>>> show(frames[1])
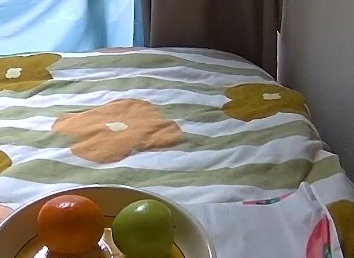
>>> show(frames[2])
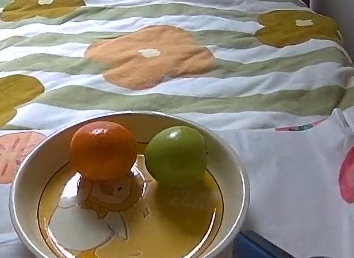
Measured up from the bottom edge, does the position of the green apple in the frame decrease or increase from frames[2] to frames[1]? decrease
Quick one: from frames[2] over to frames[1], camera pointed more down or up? up
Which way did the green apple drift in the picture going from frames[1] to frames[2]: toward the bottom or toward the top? toward the top
